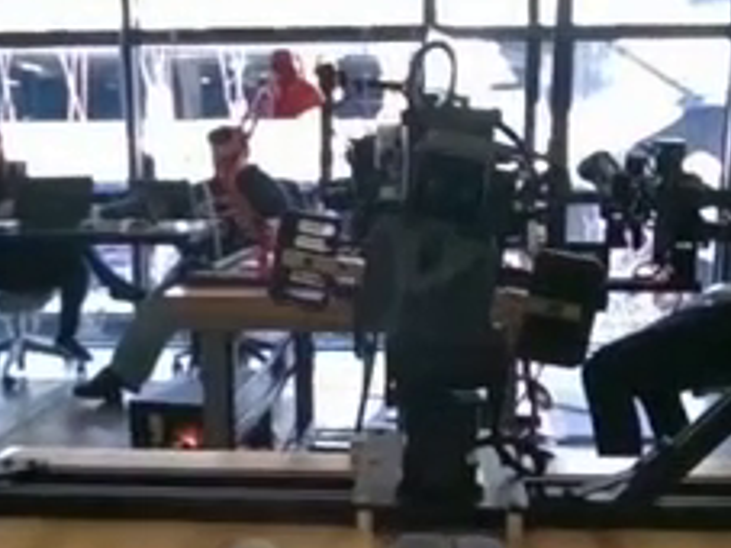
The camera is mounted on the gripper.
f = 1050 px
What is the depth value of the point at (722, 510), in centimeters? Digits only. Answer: 72.6
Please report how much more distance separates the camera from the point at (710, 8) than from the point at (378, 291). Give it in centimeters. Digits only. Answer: 349.8
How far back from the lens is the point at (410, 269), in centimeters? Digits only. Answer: 58.7
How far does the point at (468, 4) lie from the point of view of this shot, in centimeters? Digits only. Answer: 417.2
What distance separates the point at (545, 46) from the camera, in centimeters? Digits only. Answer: 408.5
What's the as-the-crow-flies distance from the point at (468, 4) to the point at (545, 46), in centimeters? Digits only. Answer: 34.6
